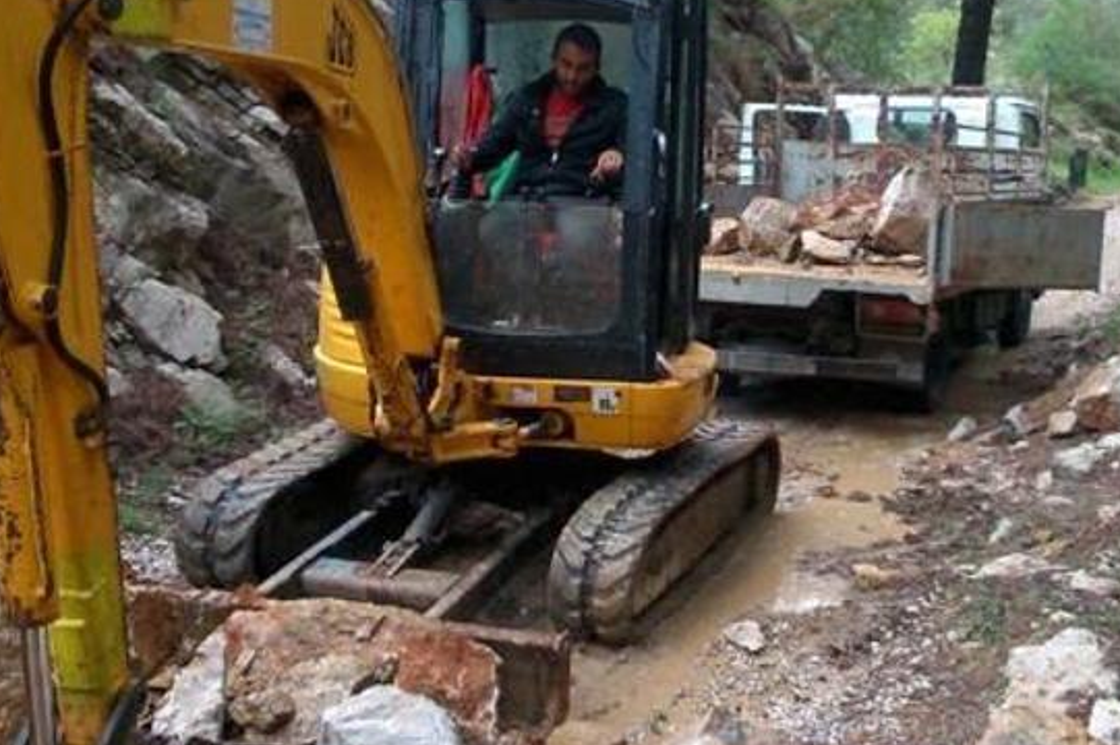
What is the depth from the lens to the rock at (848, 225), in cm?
1034.4
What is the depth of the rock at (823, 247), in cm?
1005.5
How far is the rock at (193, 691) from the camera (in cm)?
423.8
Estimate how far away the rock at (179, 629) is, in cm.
478.9
